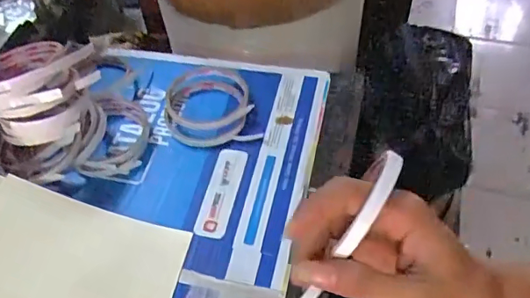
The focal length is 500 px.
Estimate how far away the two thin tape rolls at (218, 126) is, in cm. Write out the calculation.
Edge pixels: (164, 107), (254, 107)
Physical size: about 8.8 cm
Size in pixels = 254 - 164 = 90 px
Distance = focal length * physical size / size in pixels = 500 * 8.8 / 90 = 48.9 cm
